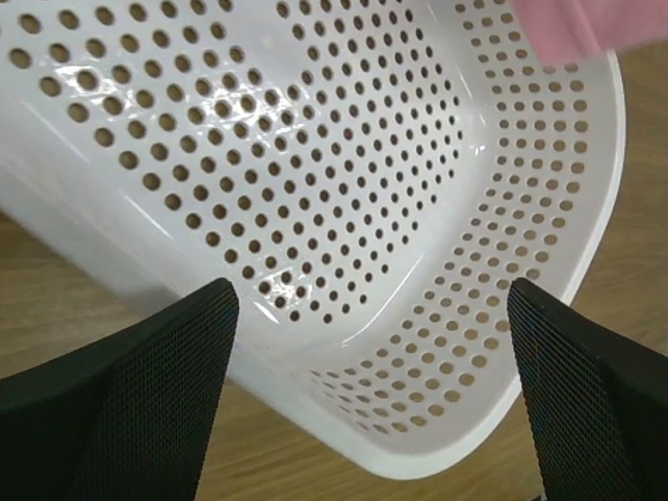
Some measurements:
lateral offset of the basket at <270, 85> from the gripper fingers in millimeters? I'd say 49mm to the left.
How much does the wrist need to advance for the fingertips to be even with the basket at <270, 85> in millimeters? The basket at <270, 85>: 125mm.
